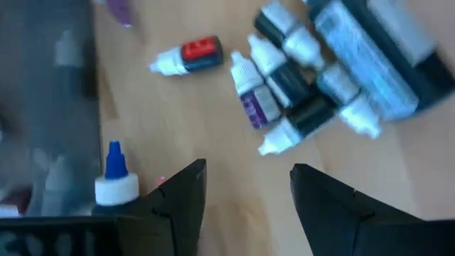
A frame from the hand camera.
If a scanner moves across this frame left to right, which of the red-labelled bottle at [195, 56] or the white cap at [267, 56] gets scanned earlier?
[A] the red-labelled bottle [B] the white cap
[A]

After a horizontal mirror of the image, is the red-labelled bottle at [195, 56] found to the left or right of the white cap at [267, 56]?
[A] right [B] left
[A]

